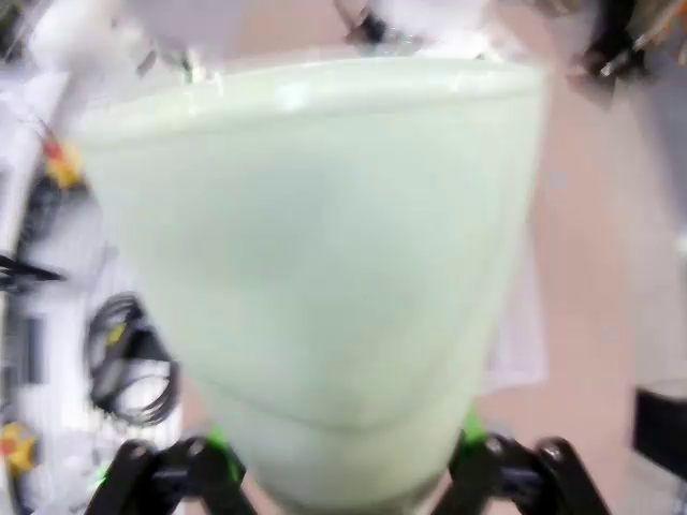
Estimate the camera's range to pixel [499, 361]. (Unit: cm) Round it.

approximately 43 centimetres

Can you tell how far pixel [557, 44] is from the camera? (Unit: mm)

approximately 528 millimetres

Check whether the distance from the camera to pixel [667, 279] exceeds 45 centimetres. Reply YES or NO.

YES

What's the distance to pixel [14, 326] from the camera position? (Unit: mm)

approximately 630 millimetres

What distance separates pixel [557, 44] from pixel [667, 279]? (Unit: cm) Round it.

approximately 103 centimetres

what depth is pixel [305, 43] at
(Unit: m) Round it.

approximately 0.55 metres

